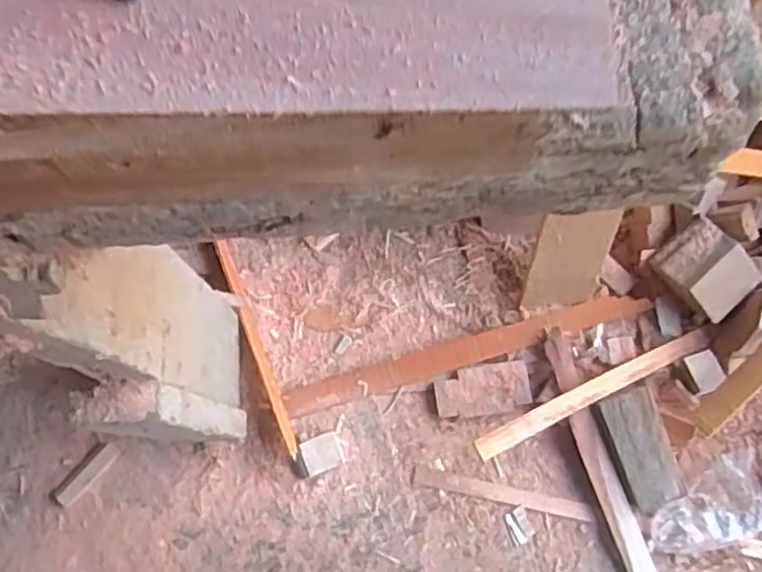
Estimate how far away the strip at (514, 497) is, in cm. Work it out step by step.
Endpoints: (413, 474), (592, 513)
Physical span: about 21.4 cm
Span in pixels = sqrt((592 - 413)^2 + (513 - 474)^2) = 183 px
Focal length: about 700 px
Depth = focal length * physical span / span in pixels = 700 * 21.4 / 183 = 81.9 cm
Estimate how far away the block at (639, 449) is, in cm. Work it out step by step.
Endpoints: (616, 393), (662, 506)
Physical span: about 14.0 cm
Span in pixels = sqrt((662 - 616)^2 + (506 - 393)^2) = 122 px
Depth = focal length * physical span / span in pixels = 700 * 14.0 / 122 = 80.3 cm
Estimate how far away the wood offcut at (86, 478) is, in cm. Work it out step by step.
Endpoints: (114, 444), (57, 504)
Physical span: about 9.5 cm
Span in pixels = sqrt((114 - 57)^2 + (504 - 444)^2) = 83 px
Depth = focal length * physical span / span in pixels = 700 * 9.5 / 83 = 80.1 cm
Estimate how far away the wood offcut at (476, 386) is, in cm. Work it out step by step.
Endpoints: (434, 398), (530, 384)
Physical span: about 11.5 cm
Span in pixels = sqrt((530 - 434)^2 + (398 - 384)^2) = 97 px
Depth = focal length * physical span / span in pixels = 700 * 11.5 / 97 = 83.0 cm
